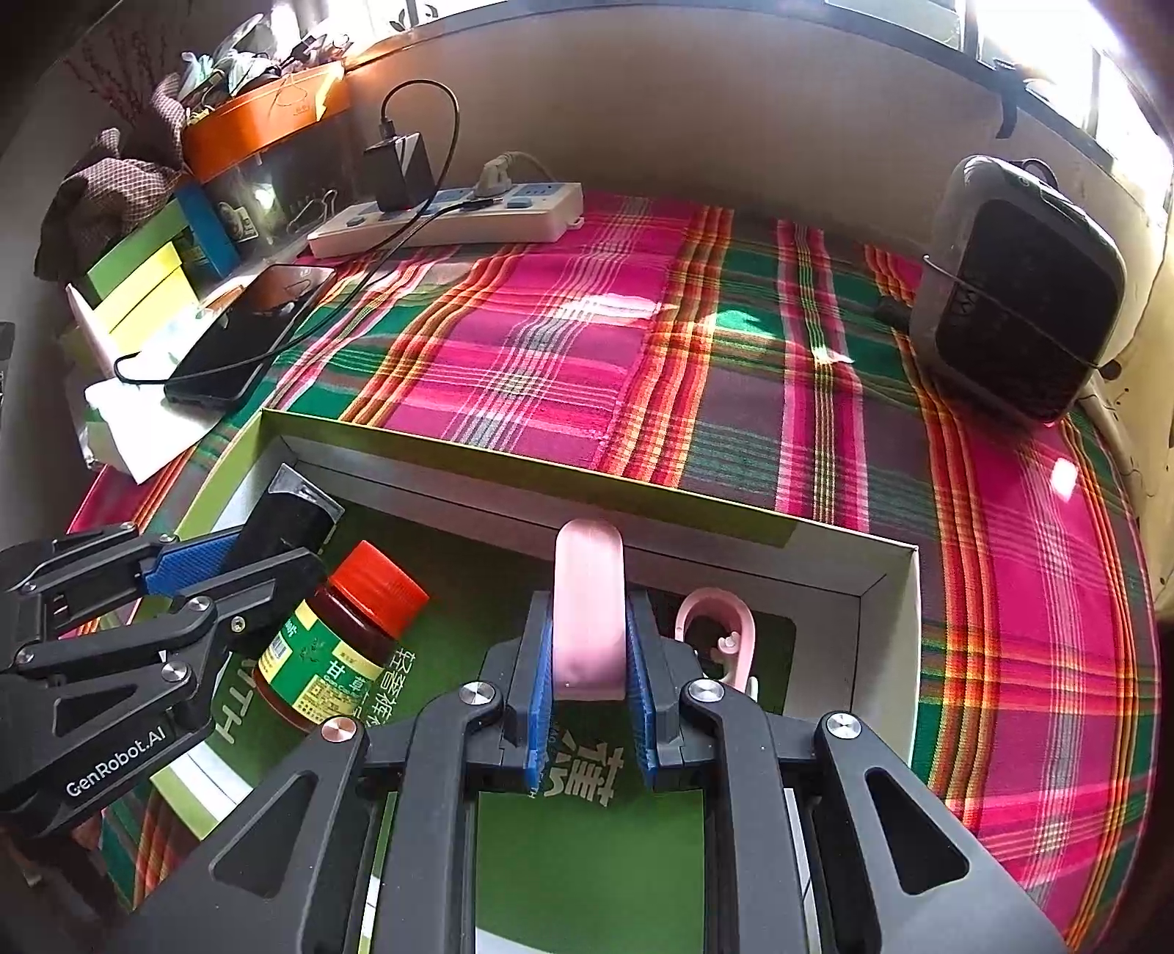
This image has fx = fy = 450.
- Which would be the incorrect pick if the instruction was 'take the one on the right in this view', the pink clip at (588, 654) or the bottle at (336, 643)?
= the bottle
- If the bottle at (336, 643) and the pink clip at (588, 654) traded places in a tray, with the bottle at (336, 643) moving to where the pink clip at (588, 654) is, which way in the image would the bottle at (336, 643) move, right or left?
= right
